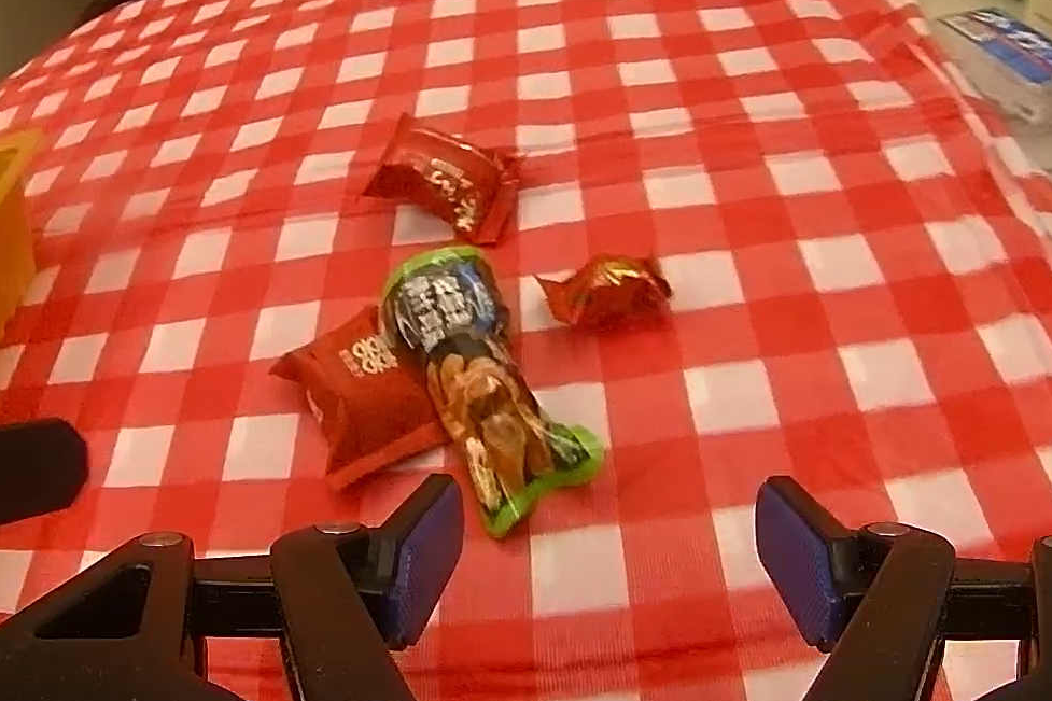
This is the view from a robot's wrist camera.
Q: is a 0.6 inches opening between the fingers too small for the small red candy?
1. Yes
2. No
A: 1. Yes
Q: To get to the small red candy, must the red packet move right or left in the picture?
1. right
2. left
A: 1. right
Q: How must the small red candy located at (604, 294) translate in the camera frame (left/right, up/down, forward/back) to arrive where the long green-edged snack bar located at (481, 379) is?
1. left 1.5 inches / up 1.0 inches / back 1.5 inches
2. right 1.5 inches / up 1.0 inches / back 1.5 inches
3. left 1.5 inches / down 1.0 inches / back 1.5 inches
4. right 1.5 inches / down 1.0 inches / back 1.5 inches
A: 3. left 1.5 inches / down 1.0 inches / back 1.5 inches
